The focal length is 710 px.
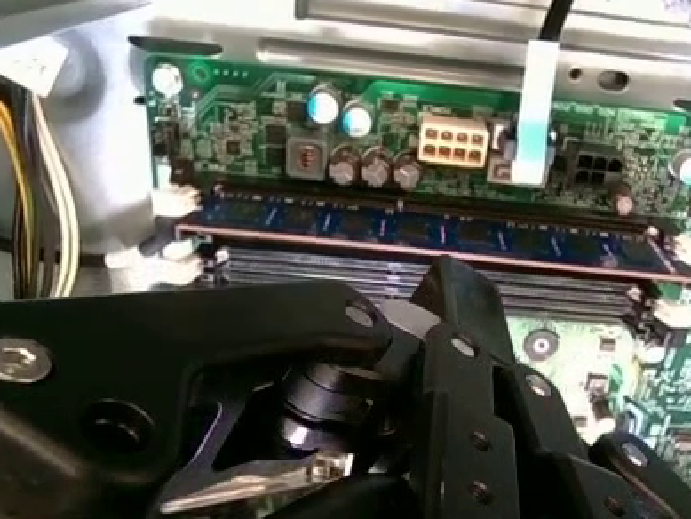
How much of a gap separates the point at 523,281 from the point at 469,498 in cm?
14.0

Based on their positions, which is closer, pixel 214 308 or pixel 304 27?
pixel 214 308

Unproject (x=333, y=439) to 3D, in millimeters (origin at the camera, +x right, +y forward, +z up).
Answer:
(-2, 107, -28)

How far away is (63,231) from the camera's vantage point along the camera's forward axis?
0.738 feet

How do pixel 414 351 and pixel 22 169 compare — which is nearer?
pixel 414 351

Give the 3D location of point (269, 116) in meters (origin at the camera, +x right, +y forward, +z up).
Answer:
(-0.021, 0.206, 0.040)

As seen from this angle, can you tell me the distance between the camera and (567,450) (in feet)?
0.336

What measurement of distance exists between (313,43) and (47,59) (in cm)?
6.8

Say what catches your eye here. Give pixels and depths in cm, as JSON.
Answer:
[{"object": "ram", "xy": [430, 235], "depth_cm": 18.7}]

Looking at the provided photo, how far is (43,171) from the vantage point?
22.2cm

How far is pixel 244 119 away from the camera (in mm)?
207

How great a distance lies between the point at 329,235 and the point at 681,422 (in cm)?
15.3

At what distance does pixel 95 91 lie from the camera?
0.218 meters

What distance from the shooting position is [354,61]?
0.206 meters

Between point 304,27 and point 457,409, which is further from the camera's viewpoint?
point 304,27

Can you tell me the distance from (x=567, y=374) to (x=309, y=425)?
153 millimetres

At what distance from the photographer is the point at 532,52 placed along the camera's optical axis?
181mm

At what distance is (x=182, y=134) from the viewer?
21.1cm
